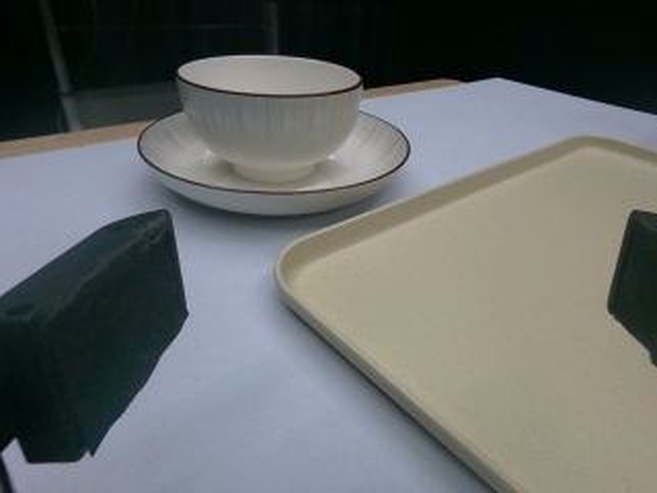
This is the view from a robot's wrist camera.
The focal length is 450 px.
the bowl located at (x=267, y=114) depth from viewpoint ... 24.7 cm.
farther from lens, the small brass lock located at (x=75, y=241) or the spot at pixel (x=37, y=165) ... No small brass lock in this image.
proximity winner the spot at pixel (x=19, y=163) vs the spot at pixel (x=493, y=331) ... The spot at pixel (x=493, y=331).
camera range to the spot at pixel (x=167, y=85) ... 166.7 cm.
